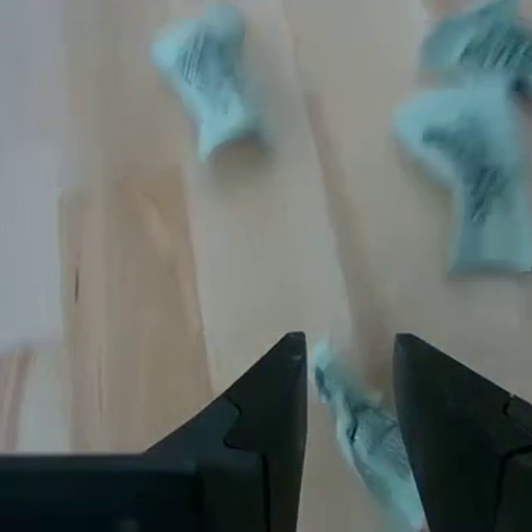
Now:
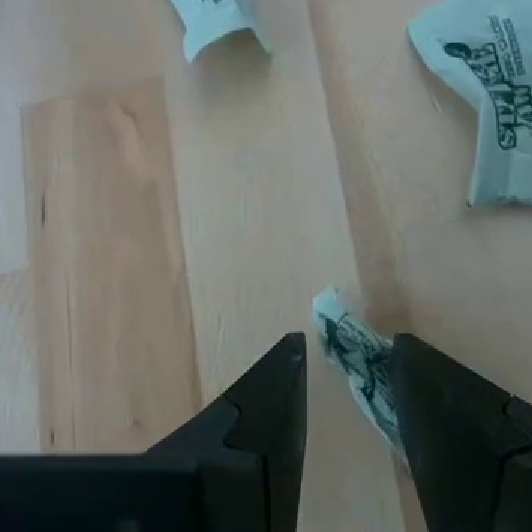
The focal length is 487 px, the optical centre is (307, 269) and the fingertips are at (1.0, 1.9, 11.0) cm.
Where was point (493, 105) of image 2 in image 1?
[466, 184]
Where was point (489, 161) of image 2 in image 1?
[465, 230]
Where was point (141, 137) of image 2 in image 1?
[162, 219]
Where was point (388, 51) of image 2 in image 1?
[377, 141]
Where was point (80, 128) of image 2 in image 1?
[109, 212]
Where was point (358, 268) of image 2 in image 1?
[354, 326]
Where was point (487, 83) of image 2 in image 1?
[460, 166]
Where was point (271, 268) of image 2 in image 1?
[277, 328]
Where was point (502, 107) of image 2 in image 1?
[473, 185]
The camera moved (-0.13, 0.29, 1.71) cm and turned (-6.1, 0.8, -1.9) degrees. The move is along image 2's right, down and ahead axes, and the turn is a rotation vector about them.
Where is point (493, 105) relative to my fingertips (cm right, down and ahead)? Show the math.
Match in image 1: (466, 184)
Lens distortion: small
Corrected for the turn = (466, 184) rotated by (6.1, -0.8, 1.9) degrees = (466, 135)
Shift in y = 135 - 105 = 30 px
Pixels from centre = 135 - 269 = -134 px
Depth = (focal length * move down - pixels from centre * move ahead) / shift = (487 * 0.29 - (-134) * 1.71) / 30 = (141.23 - (-229.14)) / 30 = 370.37 / 30 = 12.3 cm
Right of the camera = (x - centre x) * depth / focal length = (493 - 307) * 12.3 / 487 = 4.7 cm
Down from the camera = (y - centre y) * depth / focal length = (105 - 269) * 12.3 / 487 = -4.1 cm
Offset = (right, down, depth) - fingertips = (4.7, -4.1, 12.3) - (1.0, 1.9, 11.0) = (3.7, -6.0, 1.3) cm
Is that point where the fingertips would close? no
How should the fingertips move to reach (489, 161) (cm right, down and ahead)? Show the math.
Match in image 1: (465, 230)
Lens distortion: small
Corrected for the turn = (465, 230) rotated by (6.1, -0.8, 1.9) degrees = (462, 183)
Shift in x = 462 - 489 = -27 px
Pixels from centre = 462 - 307 = 155 px
Depth = (focal length * move right - pixels from centre * move ahead) / shift = (487 * (-0.13) - 155 * 1.71) / (-27) = (-63.31 - 265.05) / (-27) = -328.36 / (-27) = 12.2 cm
Right of the camera = (x - centre x) * depth / focal length = (489 - 307) * 12.2 / 487 = 4.6 cm
Down from the camera = (y - centre y) * depth / focal length = (161 - 269) * 12.2 / 487 = -2.7 cm
Offset = (right, down, depth) - fingertips = (4.6, -2.7, 12.2) - (1.0, 1.9, 11.0) = (3.6, -4.6, 1.2) cm
Is that point where the fingertips would close? no
